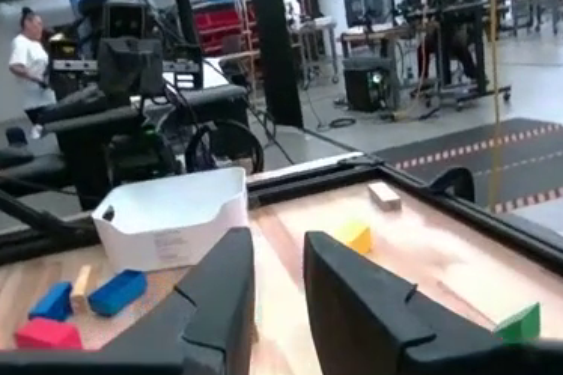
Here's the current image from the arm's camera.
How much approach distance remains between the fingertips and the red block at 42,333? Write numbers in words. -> twenty-eight centimetres
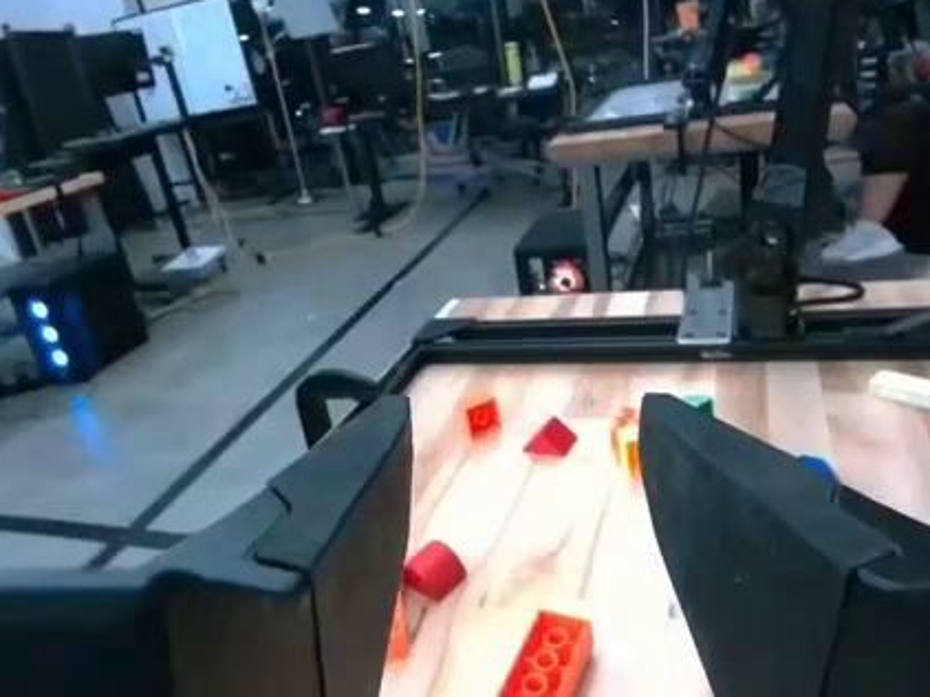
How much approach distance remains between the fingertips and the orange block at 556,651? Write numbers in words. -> twenty-one centimetres
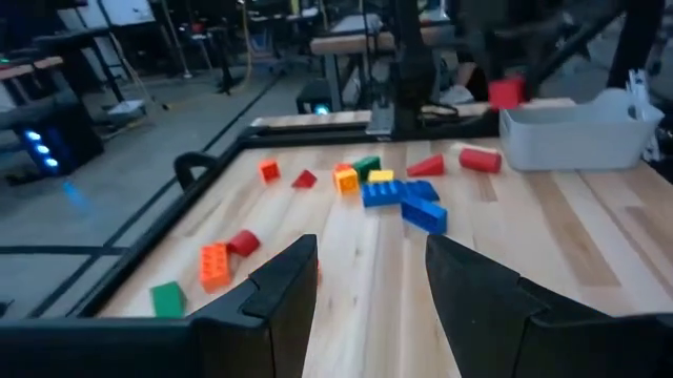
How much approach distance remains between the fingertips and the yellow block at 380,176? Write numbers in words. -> forty-three centimetres
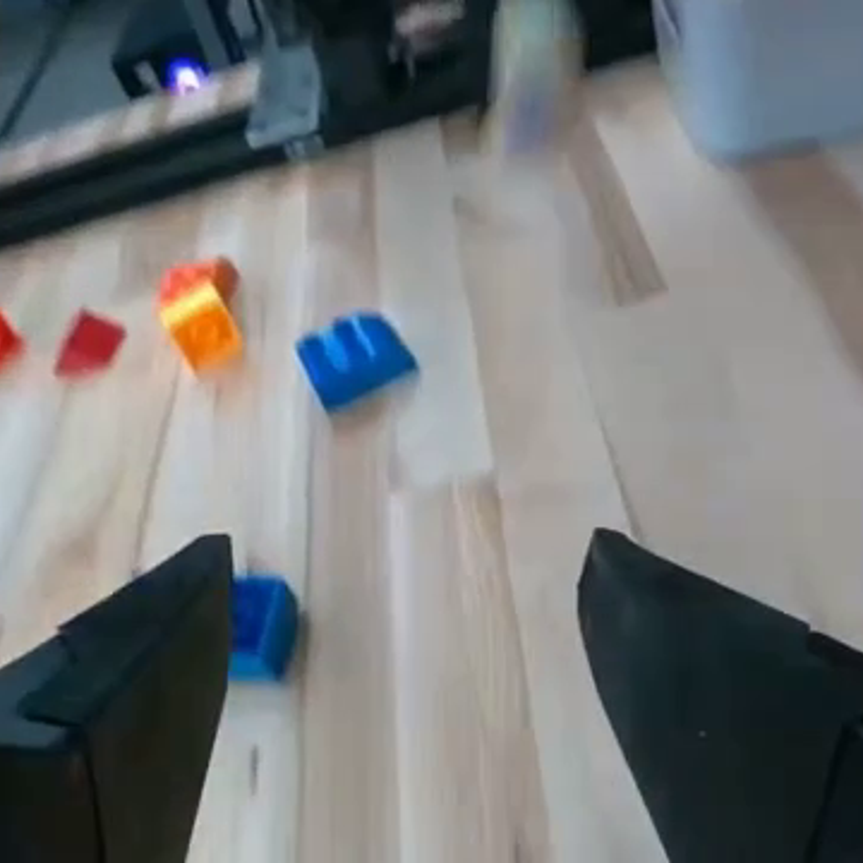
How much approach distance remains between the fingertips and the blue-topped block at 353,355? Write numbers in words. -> twenty-five centimetres
